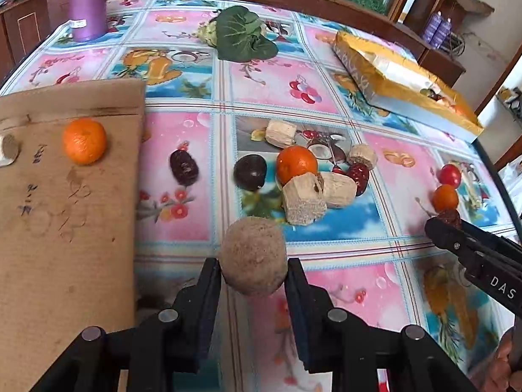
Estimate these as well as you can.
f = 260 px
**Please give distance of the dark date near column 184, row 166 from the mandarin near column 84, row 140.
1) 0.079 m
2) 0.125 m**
1)

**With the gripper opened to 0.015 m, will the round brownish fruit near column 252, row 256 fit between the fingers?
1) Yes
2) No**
2)

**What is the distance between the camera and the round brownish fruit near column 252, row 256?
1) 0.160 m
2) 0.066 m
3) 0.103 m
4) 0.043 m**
3)

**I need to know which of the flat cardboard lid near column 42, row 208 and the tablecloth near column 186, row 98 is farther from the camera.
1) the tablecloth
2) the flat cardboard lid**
1)

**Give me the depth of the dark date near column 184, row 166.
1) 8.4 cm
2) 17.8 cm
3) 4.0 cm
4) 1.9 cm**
2)

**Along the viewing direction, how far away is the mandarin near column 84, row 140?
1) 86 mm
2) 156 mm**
2)

